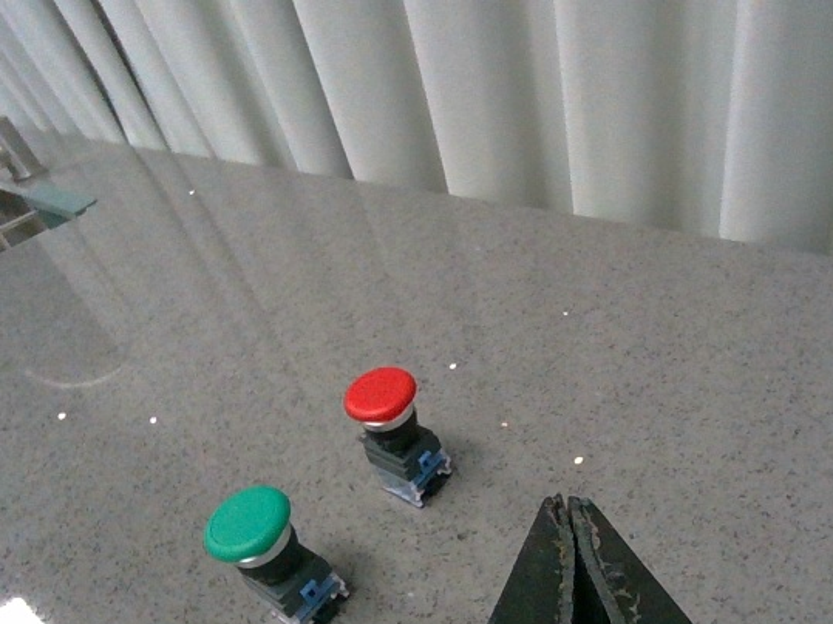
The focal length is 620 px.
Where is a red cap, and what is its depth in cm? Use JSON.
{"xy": [382, 393], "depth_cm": 31.5}
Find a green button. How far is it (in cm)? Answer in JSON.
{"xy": [244, 525], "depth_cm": 26.8}
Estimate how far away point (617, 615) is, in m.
0.071
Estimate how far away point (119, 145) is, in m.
1.067
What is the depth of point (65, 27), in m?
0.906
